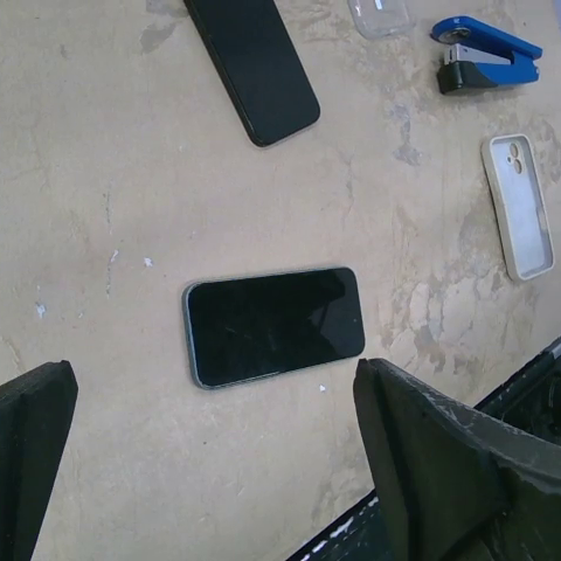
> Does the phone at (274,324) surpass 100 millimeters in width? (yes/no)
no
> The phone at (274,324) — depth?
357 millimeters
